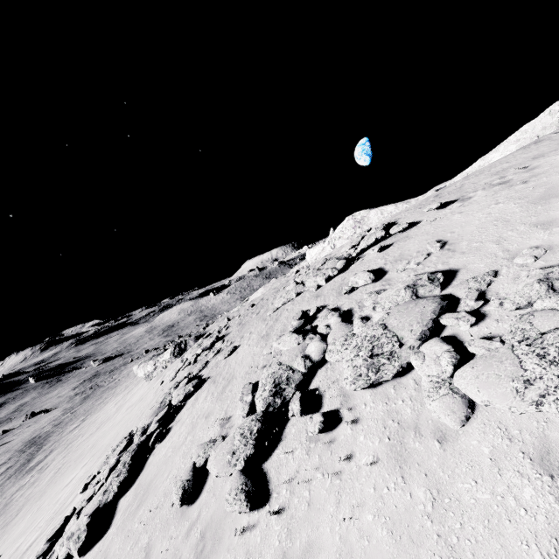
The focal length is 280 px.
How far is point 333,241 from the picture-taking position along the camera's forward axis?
24.1 metres

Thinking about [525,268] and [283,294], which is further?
[283,294]

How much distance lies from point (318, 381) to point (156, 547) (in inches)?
218

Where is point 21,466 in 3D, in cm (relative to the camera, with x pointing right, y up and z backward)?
(-2826, -2055, -3061)

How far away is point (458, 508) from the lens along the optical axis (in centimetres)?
380

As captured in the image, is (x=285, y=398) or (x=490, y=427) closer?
(x=490, y=427)

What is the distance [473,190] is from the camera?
37.2 feet

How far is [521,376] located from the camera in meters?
4.26

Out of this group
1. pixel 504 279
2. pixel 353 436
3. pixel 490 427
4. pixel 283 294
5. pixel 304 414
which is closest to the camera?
pixel 490 427

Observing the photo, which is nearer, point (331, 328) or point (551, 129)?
point (331, 328)

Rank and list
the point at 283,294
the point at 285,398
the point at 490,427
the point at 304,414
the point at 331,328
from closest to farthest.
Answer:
the point at 490,427, the point at 304,414, the point at 285,398, the point at 331,328, the point at 283,294

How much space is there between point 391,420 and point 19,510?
29.8 meters

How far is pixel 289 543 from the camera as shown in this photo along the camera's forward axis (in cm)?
494

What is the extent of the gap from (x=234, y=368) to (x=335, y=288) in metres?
5.71

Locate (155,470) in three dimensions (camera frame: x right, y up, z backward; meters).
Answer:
(-4.32, -6.65, -9.73)

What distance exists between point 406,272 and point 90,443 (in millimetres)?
29545

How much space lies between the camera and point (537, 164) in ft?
30.7

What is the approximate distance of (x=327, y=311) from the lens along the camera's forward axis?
10.2 m

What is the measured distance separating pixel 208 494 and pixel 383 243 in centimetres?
1143

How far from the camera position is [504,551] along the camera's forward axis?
10.7 ft

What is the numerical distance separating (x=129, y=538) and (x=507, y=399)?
979 centimetres

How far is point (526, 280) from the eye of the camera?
210 inches

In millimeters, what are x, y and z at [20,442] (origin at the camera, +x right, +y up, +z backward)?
(-36967, -23298, -39912)
